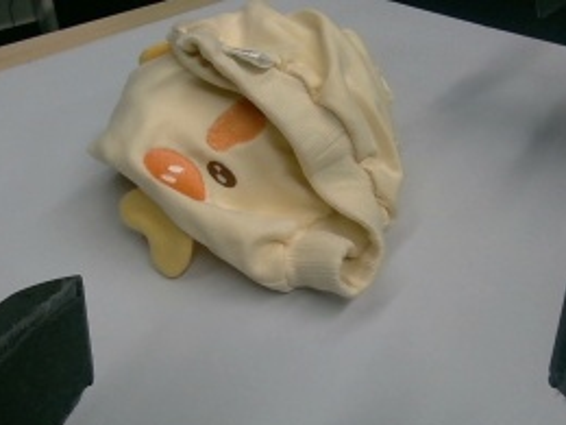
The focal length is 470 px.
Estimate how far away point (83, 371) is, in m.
0.08
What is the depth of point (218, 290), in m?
0.22
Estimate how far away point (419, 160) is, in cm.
31.7
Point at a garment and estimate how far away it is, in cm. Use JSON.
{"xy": [264, 164], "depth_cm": 22.6}
